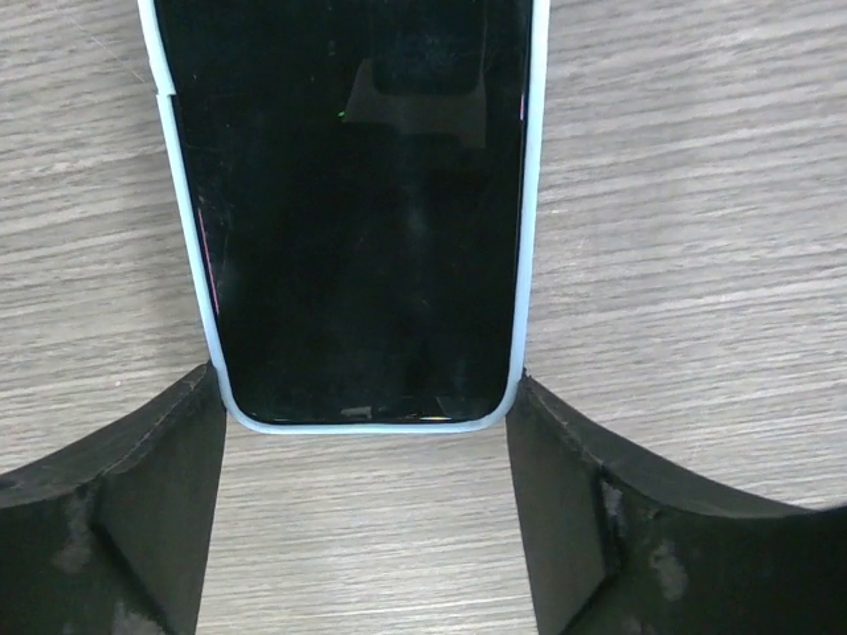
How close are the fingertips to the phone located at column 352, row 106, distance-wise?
69 millimeters in a straight line.

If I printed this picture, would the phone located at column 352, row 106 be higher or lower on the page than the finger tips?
The phone located at column 352, row 106 is higher in the picture.

